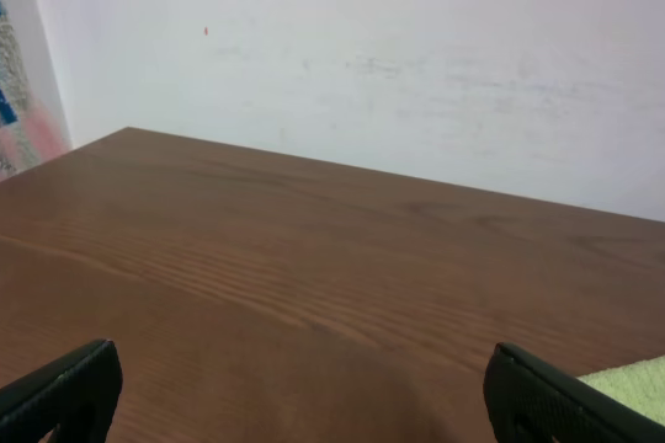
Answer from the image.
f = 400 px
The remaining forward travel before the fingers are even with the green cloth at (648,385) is 143 mm.
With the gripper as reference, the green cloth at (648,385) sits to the right.
